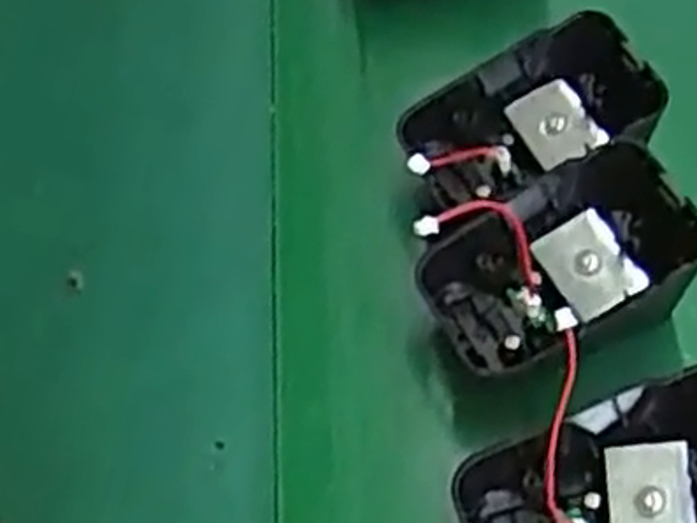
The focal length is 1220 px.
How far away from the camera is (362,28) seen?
400mm

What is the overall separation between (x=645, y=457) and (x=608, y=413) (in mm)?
13

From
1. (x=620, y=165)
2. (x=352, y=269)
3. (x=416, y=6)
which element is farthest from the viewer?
(x=416, y=6)

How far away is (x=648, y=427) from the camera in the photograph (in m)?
0.284

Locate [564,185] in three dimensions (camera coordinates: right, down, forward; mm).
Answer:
(57, -20, 322)

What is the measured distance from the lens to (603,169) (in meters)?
0.316

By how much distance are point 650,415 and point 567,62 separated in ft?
0.374

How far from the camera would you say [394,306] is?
0.337 m

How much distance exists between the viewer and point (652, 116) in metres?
0.325

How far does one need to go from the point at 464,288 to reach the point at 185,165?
9.4cm

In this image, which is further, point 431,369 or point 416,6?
point 416,6

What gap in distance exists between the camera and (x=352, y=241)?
0.351m

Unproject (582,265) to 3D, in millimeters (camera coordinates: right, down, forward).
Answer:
(61, 1, 319)

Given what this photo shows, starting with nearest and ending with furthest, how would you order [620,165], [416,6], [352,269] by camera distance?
1. [620,165]
2. [352,269]
3. [416,6]

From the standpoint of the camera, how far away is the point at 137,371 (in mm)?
323

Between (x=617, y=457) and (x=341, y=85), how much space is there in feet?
0.519

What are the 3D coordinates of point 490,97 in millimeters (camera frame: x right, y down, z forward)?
(42, -48, 356)

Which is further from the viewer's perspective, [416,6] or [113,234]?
[416,6]

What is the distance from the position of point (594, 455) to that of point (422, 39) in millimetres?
160

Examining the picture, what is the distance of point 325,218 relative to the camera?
0.355 meters

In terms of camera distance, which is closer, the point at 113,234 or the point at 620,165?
the point at 620,165

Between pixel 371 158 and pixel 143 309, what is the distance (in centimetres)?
8.2

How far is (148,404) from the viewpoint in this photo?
316 mm
